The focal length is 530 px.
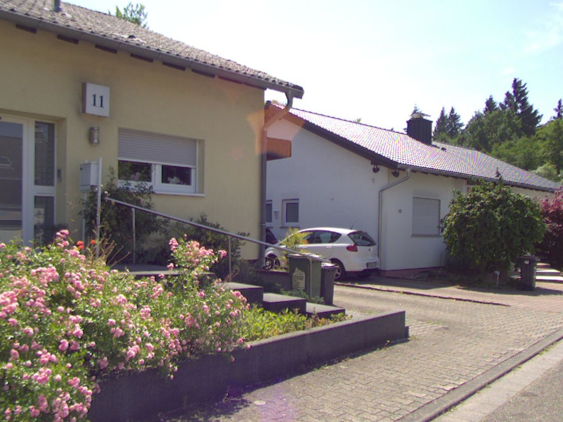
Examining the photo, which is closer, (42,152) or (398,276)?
(42,152)

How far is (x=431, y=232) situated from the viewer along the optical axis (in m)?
19.8

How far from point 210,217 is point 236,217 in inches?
24.2

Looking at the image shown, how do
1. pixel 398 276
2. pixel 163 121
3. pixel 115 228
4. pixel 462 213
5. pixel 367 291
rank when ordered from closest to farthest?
pixel 115 228 → pixel 163 121 → pixel 367 291 → pixel 462 213 → pixel 398 276

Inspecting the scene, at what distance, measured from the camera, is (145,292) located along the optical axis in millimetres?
4703

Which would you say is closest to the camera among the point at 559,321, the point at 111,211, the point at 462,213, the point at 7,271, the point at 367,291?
the point at 7,271

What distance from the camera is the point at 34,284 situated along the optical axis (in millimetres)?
3628

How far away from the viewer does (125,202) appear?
7.29m

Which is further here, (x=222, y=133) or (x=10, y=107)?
(x=222, y=133)

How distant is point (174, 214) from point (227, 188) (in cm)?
130

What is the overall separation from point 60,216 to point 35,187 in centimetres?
55

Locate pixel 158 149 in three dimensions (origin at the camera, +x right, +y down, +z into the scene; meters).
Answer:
(-2.09, -1.01, 8.88)

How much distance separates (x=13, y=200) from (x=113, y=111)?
6.53ft

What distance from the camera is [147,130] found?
28.4ft

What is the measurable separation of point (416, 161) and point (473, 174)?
10.8 feet

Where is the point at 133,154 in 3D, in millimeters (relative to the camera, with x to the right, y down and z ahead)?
(-2421, -899, 8522)

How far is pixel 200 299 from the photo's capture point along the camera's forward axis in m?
4.48

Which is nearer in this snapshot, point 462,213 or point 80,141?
point 80,141

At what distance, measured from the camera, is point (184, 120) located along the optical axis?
9.06m

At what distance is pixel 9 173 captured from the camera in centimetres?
740

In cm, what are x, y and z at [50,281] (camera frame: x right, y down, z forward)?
(-174, 51, 383)

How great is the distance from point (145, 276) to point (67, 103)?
3362 mm

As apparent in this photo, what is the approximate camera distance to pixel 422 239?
1919cm
